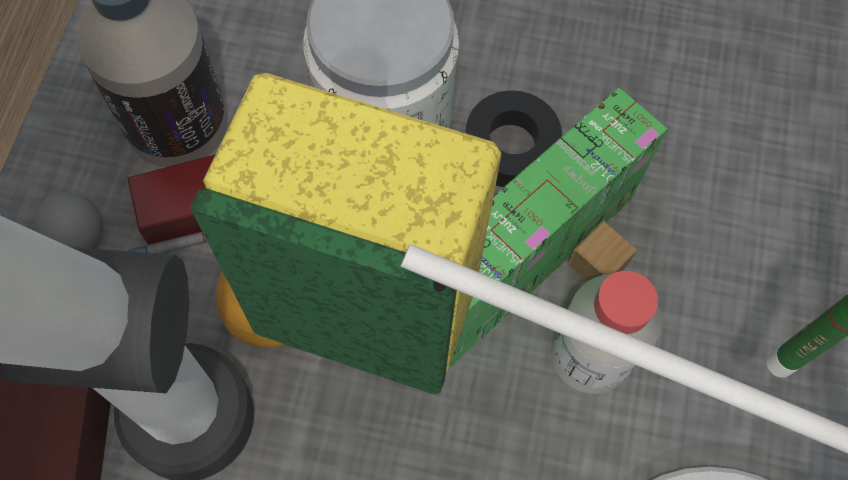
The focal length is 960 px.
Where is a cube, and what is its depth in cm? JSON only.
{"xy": [601, 253], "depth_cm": 57.4}
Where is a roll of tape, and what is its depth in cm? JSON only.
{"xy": [521, 116], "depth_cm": 62.5}
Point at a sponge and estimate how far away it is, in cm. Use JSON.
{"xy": [346, 226], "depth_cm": 21.3}
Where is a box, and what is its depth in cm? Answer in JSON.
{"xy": [562, 202], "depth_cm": 51.1}
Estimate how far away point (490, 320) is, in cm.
55.7
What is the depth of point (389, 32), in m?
0.512
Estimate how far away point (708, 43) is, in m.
0.666
